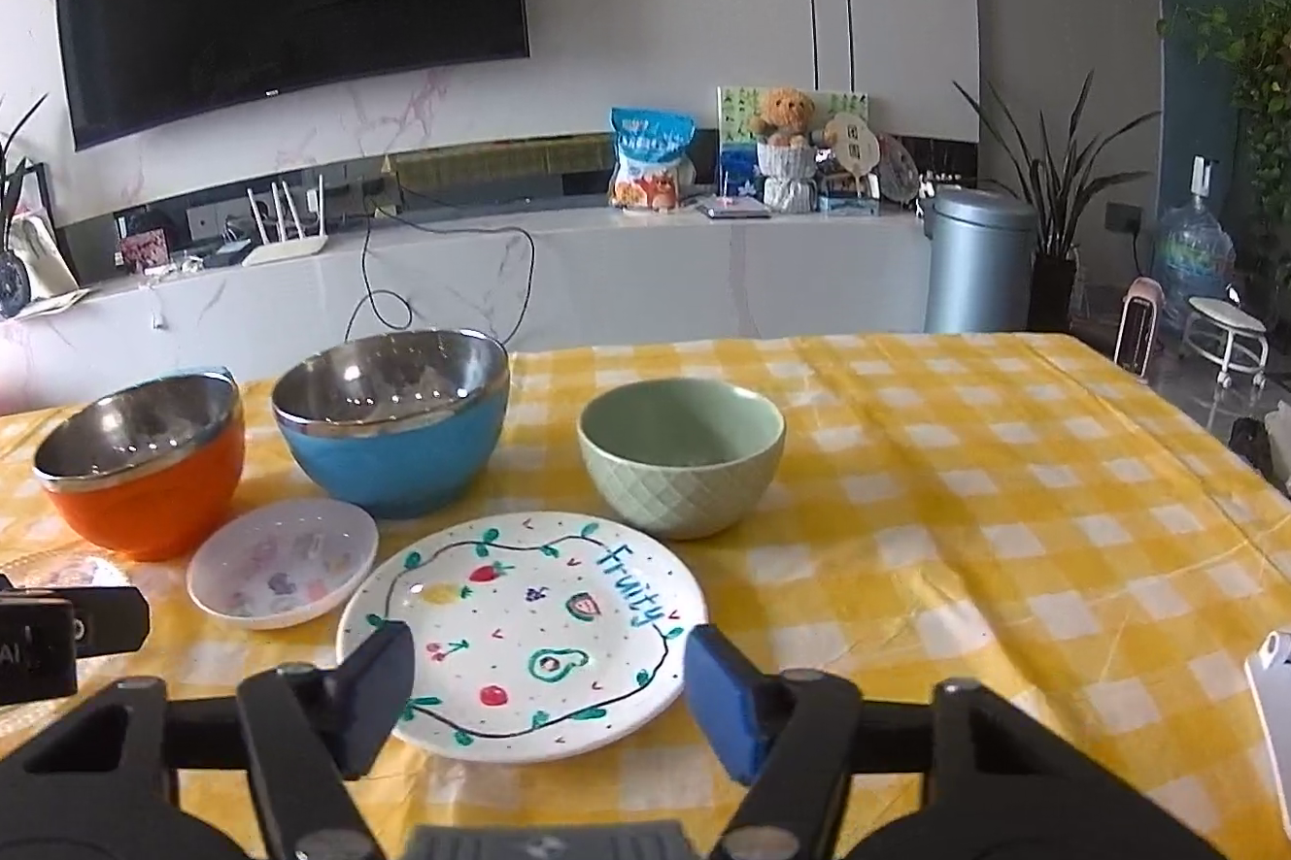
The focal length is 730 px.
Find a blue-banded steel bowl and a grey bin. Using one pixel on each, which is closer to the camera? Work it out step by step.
Blue-banded steel bowl: pixel (391, 421), depth ≈ 31.7 cm
Grey bin: pixel (985, 233), depth ≈ 121.3 cm
Compare the depths: 31.7 < 121.3
Closer: blue-banded steel bowl
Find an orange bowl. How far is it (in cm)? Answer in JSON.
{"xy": [143, 470], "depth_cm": 30.3}
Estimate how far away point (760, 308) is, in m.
1.521
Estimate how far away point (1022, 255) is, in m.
1.215
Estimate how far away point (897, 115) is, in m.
1.515
